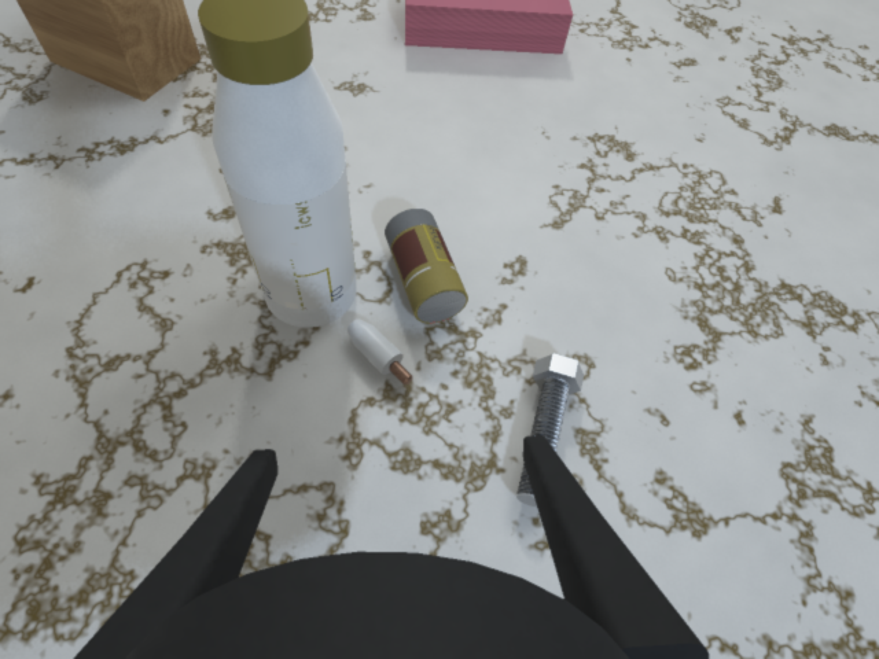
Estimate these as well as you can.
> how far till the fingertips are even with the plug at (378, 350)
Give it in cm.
Estimated 8.0 cm.
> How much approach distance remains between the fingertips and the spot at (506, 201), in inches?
Around 6.7 in forward.
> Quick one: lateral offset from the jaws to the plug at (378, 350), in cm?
From here, 1.2 cm to the left.
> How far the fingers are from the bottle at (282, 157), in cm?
About 10.0 cm straight-line.
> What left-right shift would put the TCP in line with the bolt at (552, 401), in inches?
I'd say 2.4 in to the right.
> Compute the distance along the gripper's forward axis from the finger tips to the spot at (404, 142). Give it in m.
About 0.202 m along the axis.
